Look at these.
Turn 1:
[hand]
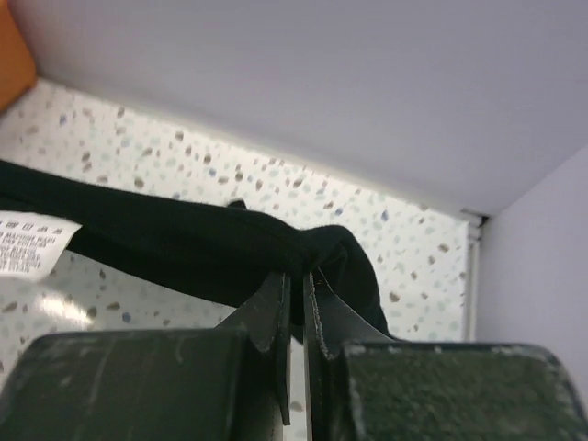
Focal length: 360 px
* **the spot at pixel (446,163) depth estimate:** 643 mm.
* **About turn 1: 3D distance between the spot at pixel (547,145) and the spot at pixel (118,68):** 758 mm.
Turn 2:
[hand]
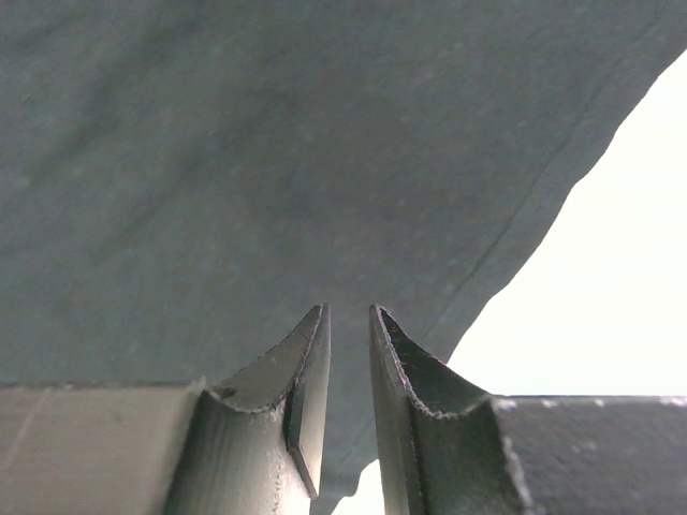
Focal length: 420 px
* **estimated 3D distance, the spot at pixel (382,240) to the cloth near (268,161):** 61 mm.
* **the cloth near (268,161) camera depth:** 164 mm.
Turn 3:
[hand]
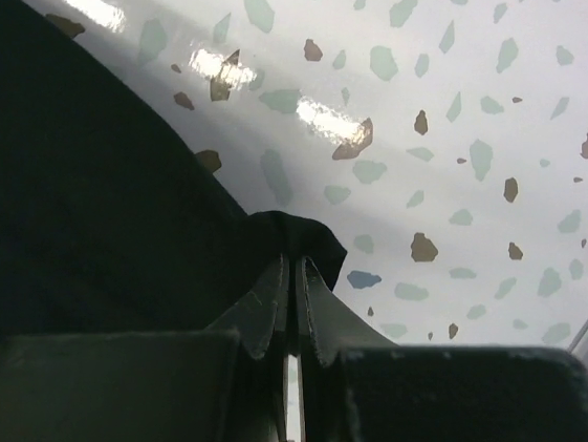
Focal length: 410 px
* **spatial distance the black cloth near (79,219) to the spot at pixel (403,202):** 169 mm.
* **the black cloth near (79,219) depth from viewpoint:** 205 mm.
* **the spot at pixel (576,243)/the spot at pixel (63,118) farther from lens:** The spot at pixel (576,243).
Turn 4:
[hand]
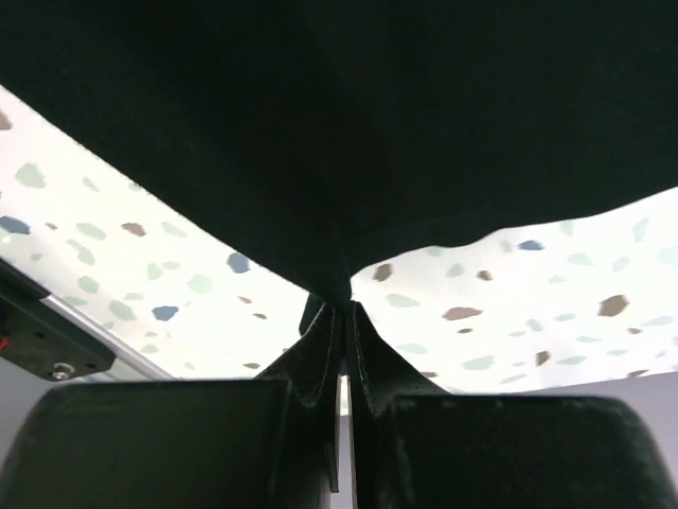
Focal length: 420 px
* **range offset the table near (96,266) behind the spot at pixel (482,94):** 88 mm.
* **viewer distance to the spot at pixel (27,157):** 178 mm.
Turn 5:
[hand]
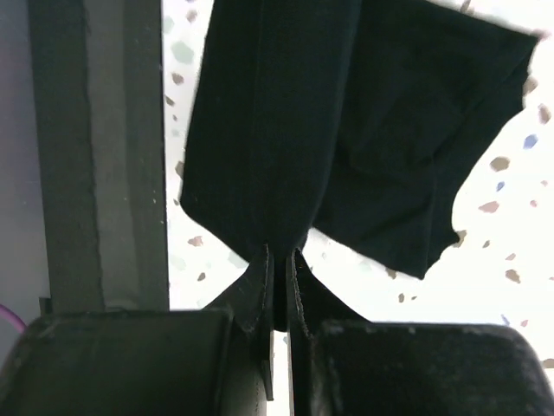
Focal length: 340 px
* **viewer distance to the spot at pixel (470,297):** 332 mm.
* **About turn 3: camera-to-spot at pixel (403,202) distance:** 228 mm.
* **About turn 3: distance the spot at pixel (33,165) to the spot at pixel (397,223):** 190 mm.
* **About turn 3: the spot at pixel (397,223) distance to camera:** 232 mm.
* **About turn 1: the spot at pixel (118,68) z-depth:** 674 mm.
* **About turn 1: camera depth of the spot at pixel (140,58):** 638 mm.
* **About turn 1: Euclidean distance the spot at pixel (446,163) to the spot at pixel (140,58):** 578 mm.
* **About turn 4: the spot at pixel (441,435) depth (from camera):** 31 mm.
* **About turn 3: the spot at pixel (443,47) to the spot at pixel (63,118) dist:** 191 mm.
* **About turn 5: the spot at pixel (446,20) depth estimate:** 287 mm.
